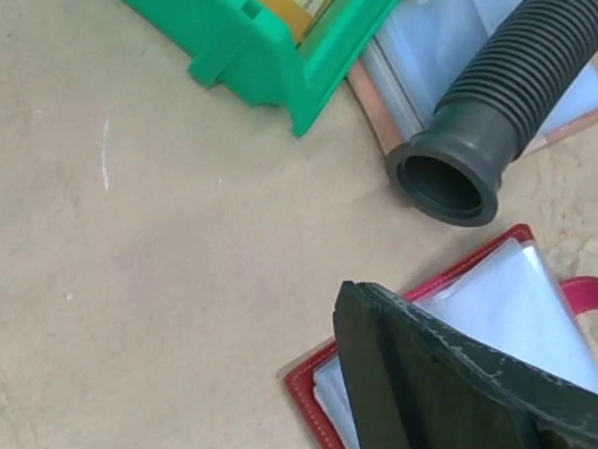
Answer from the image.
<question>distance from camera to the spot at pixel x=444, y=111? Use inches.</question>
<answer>approx. 13.4 in</answer>
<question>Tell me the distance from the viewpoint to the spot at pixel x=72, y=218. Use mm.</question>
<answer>approx. 309 mm</answer>
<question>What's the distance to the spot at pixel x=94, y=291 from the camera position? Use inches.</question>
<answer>approx. 12.1 in</answer>
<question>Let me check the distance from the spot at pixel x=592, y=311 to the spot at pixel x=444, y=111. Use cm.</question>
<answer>approx. 16.0 cm</answer>
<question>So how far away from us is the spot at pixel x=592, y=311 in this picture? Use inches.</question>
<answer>approx. 16.6 in</answer>
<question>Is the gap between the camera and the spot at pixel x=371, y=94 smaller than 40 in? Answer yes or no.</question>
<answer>yes</answer>
